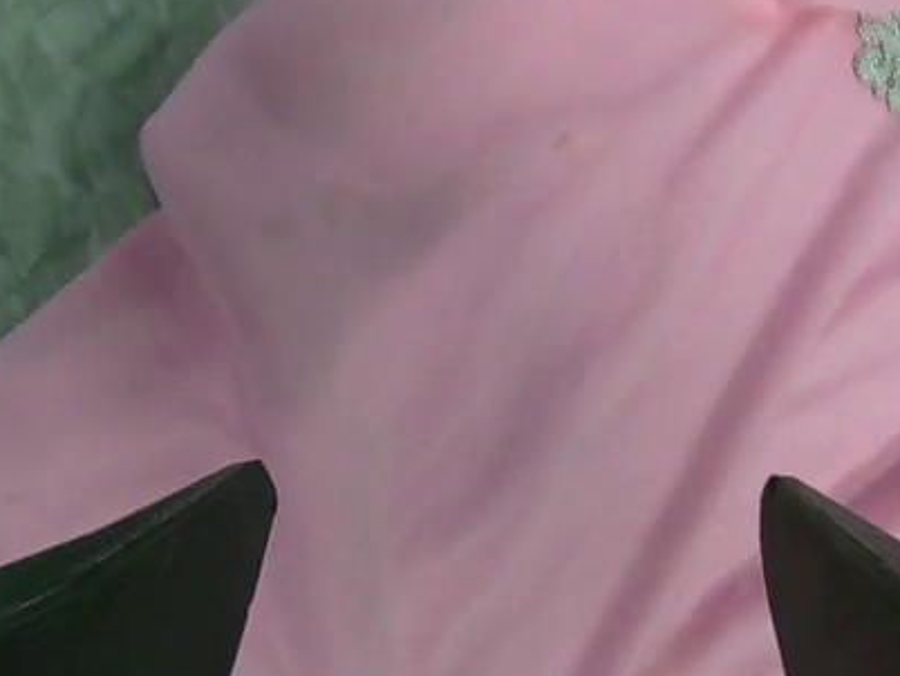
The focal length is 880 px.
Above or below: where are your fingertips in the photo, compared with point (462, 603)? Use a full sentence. In the photo, the fingertips are above point (462, 603).
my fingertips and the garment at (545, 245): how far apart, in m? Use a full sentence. Measured from the fingertips, the garment is 0.104 m away.
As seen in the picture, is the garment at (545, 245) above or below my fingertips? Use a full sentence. The garment at (545, 245) appears above the fingertips in the picture.
